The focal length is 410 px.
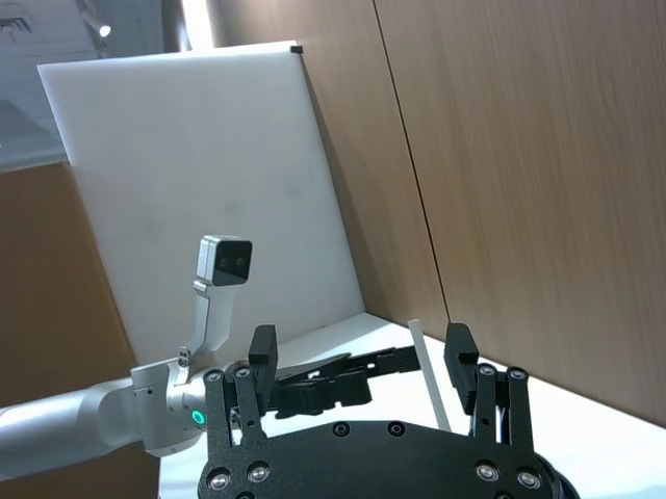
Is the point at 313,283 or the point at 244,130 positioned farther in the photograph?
the point at 313,283

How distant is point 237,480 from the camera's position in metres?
0.100

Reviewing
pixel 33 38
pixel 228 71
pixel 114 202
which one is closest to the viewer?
pixel 114 202

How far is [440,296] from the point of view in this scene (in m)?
0.732

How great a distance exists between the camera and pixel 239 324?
0.957 m

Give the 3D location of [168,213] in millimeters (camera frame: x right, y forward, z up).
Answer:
(-361, 883, 78)

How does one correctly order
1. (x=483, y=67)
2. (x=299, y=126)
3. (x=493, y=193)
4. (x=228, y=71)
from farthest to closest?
(x=299, y=126)
(x=228, y=71)
(x=493, y=193)
(x=483, y=67)

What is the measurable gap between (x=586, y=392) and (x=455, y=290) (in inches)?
9.62

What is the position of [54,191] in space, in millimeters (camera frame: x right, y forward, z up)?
(-549, 794, 113)

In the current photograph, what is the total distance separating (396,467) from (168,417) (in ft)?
1.127

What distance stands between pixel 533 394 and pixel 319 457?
1.658 feet

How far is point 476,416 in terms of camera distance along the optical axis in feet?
0.436

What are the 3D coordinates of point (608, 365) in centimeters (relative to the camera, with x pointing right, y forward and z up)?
(30.5, 45.1, -13.0)

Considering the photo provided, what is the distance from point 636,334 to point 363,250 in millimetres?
629

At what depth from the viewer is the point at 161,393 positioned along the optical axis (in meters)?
0.395

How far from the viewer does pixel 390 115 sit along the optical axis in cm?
71.4

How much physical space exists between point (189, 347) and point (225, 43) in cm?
165.3

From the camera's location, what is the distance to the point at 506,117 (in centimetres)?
48.6

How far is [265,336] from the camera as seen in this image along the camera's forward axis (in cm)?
16.1

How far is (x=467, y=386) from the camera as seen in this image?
145 millimetres

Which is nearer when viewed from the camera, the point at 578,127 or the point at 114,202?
the point at 578,127

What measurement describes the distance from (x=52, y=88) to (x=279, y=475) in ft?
3.099

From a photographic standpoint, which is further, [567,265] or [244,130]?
[244,130]
